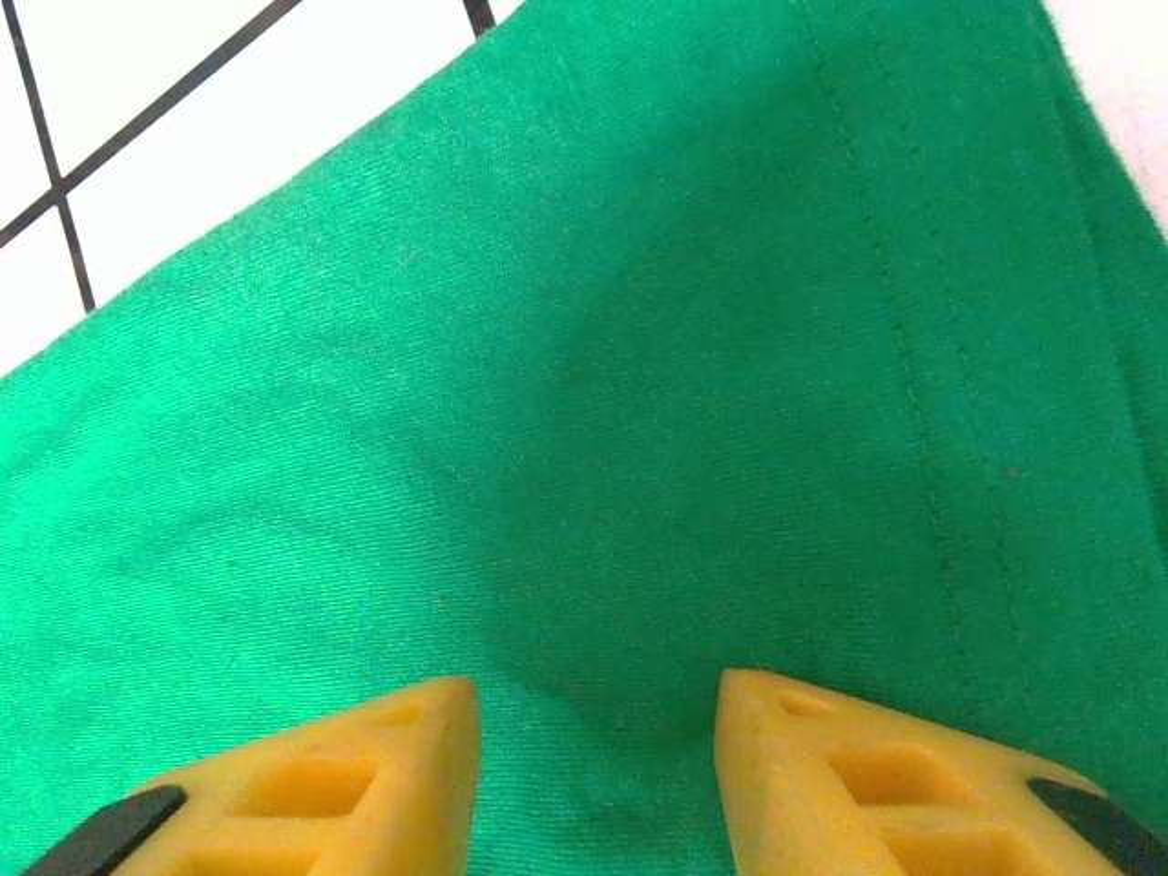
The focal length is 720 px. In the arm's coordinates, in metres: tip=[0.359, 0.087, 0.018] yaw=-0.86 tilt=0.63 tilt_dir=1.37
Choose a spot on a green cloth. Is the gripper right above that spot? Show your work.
Green cloth: at (712, 336)
Going straight down, the gripper lands at: (604, 707)
Gap right in the image ≈ 0.016 m
Gap up in the image ≈ 0.047 m
Image right, in the arm's axes = (cos(yaw), sin(yaw)) = (cos(-0.86), sin(-0.86)) = (0.652, -0.758)
Image up, in the arm's axes = (-sin(yaw), cos(yaw)) = (0.758, 0.652)
Move = gap right · image right + gap up · image up = 0.016 · (0.652, -0.758) + 0.047 · (0.758, 0.652) = (0.046, 0.019) m
Target = tip + move = (0.359, 0.087) + (0.046, 0.019) = (0.405, 0.106) m
Distance to move = √(0.046² + 0.019²) = 0.050 m
Lined up (within 0.02 m)? 0.050 ≥ 0.02, so no
